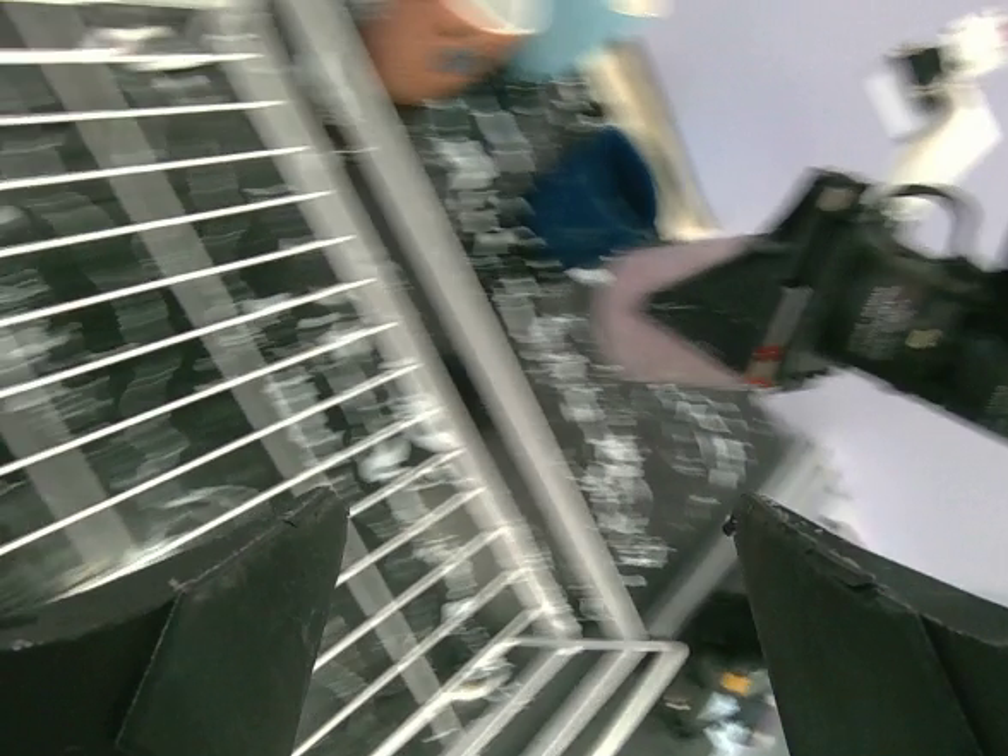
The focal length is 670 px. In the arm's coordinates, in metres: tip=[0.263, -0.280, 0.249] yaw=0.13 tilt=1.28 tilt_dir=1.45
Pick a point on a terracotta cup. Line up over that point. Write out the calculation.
Terracotta cup: at (432, 47)
Spot straight below the gripper: (218, 572)
Offset right in the image ~ 0.058 m
Offset up in the image ~ 0.326 m
Image right, in the arm's axes = (cos(yaw), sin(yaw)) = (cos(0.13), sin(0.13)) = (0.992, 0.130)
Image up, in the arm's axes = (-sin(yaw), cos(yaw)) = (-0.130, 0.992)
Move = offset right * image right + offset up * image up = 0.058 * (0.992, 0.130) + 0.326 * (-0.130, 0.992) = (0.015, 0.331) m
New position = tip + move = (0.263, -0.280) + (0.015, 0.331) = (0.278, 0.051) m
Distance to move = sqrt(0.015**2 + 0.331**2) = 0.331 m
Lined up already (within 0.02 m)? 0.331 >= 0.02, so no
